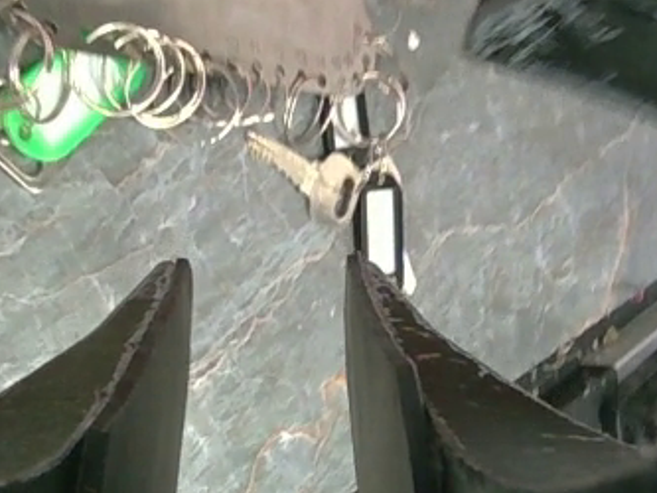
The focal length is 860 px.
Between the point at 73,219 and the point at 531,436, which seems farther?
the point at 73,219

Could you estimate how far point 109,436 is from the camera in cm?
7.9

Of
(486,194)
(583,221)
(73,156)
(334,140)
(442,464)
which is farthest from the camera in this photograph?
(583,221)

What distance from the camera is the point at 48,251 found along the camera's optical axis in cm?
20.8

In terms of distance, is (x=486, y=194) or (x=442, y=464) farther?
(x=486, y=194)

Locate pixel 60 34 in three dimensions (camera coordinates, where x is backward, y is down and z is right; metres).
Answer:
(-0.198, -0.051, -0.065)

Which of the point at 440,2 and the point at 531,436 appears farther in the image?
the point at 440,2

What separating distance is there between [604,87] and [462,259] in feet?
0.493

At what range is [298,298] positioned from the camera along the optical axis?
277 mm

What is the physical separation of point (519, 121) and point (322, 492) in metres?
0.191

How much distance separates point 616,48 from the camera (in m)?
0.204

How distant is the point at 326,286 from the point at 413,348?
0.183 metres

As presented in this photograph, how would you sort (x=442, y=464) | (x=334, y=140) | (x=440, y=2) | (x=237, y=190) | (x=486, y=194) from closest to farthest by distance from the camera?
(x=442, y=464) < (x=237, y=190) < (x=334, y=140) < (x=440, y=2) < (x=486, y=194)

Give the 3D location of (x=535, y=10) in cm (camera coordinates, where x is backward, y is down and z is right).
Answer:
(-20.3, -5.7, 4.9)

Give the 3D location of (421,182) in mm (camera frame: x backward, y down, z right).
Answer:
(-328, -25, 35)

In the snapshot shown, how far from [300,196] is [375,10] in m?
0.079

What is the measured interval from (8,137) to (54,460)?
0.144 m

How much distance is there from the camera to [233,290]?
0.255m

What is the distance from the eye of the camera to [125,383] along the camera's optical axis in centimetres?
9.2

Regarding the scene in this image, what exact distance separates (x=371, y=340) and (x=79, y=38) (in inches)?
5.02

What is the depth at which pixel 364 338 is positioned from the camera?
124 millimetres

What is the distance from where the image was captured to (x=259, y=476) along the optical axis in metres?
0.265

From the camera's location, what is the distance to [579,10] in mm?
201
